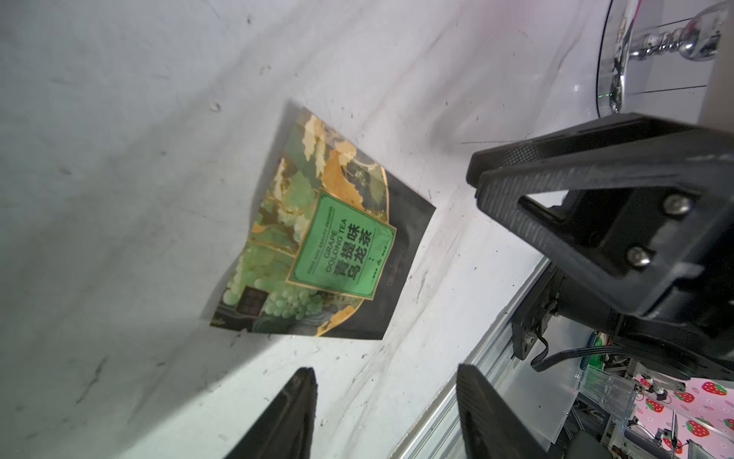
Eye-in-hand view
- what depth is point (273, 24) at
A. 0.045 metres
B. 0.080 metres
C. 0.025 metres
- B
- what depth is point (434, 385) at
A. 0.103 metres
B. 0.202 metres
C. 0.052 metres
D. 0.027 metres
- B
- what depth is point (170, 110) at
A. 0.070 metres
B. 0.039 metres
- A
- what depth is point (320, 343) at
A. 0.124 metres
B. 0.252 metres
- A
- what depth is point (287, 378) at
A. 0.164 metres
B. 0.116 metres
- B
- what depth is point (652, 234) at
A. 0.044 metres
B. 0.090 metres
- B
